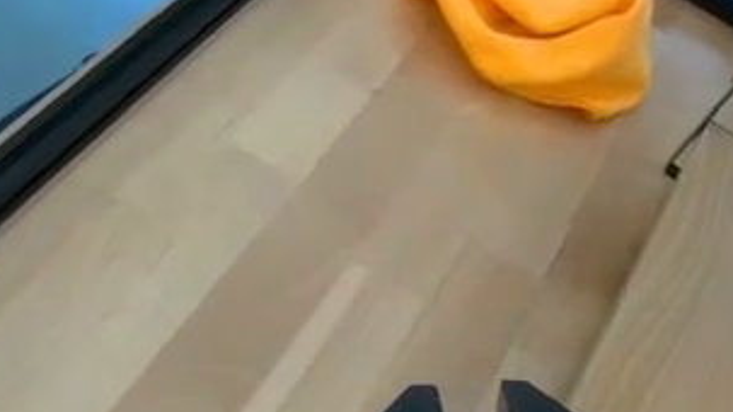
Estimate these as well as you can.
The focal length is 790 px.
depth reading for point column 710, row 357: 38.3 cm.
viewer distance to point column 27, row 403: 34.5 cm.
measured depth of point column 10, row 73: 157.3 cm.
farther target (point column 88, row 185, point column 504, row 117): Point column 504, row 117.
